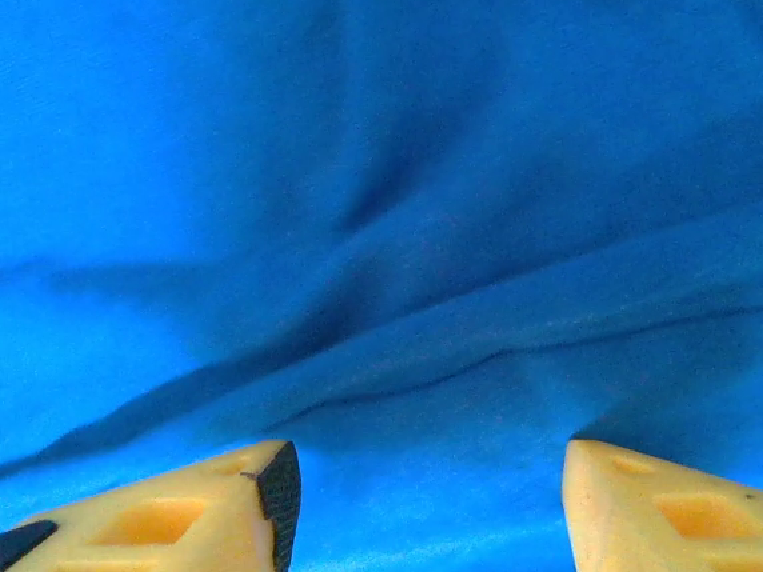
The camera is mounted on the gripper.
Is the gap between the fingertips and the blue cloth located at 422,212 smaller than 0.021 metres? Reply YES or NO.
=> NO.
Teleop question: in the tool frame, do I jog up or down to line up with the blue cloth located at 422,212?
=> Up.
